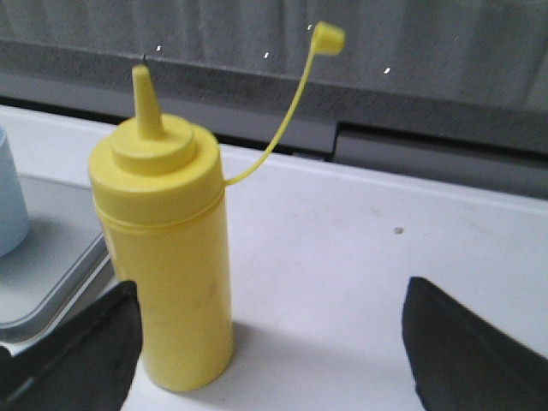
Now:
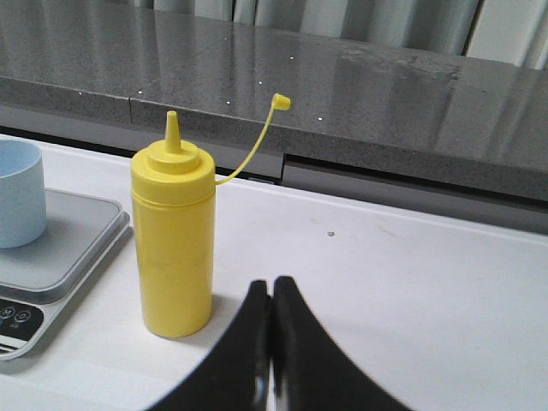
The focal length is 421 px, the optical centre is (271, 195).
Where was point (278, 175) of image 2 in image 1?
[330, 150]
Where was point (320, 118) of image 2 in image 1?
[388, 70]
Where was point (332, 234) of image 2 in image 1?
[400, 230]
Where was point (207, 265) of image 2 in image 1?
[220, 301]
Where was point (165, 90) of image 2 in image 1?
[189, 44]
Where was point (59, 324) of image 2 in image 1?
hidden
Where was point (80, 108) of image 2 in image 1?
[91, 72]
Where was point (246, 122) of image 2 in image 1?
[287, 81]
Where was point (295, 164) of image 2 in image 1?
[353, 134]
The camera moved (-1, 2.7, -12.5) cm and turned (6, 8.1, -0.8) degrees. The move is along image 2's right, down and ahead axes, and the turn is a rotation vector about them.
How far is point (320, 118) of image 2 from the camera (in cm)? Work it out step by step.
Same point in image 1: (388, 70)
Lens distortion: small
Corrected for the turn = (388, 70) rotated by (-6, -8.1, 0.8) degrees = (325, 121)
Disparity in x = 325 − 320 = 5 px, too small to triangulate
Depth by eye ≈ 60.0 cm
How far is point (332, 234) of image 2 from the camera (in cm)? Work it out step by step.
Same point in image 1: (400, 230)
Lens distortion: small
Corrected for the turn = (400, 230) rotated by (-6, -8.1, 0.8) degrees = (338, 275)
Disparity in y = 275 − 234 = 41 px
Pixels from centre = 275 − 195 = 80 px
Depth = (focal length × move down − pixels from centre × move ahead) / disparity = (421 × 2.7 − 80 × (-12.5)) / 41 = (1136.7 − (-1000)) / 41 = 2136.7 / 41 = 52.1 cm
